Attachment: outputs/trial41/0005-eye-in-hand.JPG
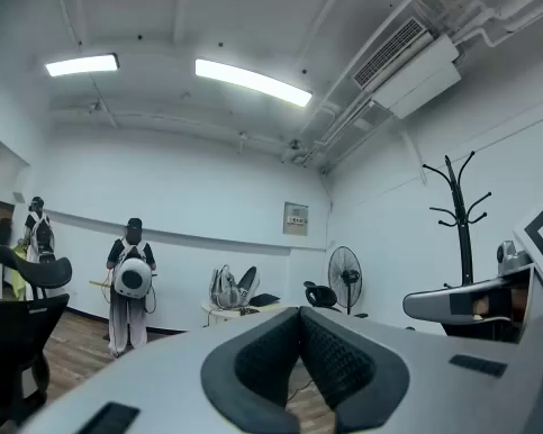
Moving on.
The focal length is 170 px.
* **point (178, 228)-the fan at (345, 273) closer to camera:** The fan at (345, 273)
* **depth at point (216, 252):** 2.68 m
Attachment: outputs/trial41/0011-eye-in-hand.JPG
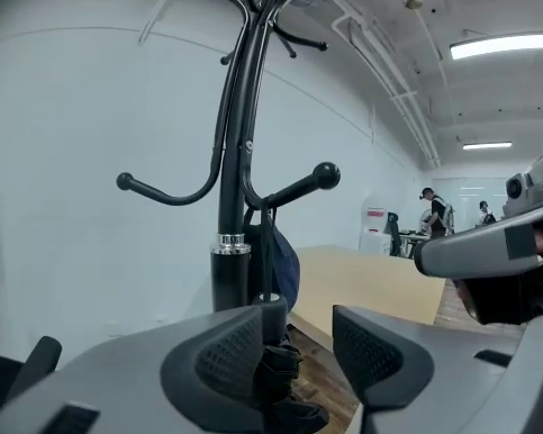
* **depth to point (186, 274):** 1.02 m
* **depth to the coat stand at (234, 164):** 0.21 m
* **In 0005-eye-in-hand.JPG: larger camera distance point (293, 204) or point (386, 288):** Point (293, 204)
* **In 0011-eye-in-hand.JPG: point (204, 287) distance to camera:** 1.08 m
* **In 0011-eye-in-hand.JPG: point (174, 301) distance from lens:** 0.97 m
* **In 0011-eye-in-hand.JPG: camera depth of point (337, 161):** 1.88 m
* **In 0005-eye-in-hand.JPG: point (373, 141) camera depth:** 2.46 m
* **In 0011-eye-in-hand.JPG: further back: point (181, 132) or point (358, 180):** Point (358, 180)
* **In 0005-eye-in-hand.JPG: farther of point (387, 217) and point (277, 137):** Point (277, 137)
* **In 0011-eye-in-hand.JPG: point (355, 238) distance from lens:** 2.12 m
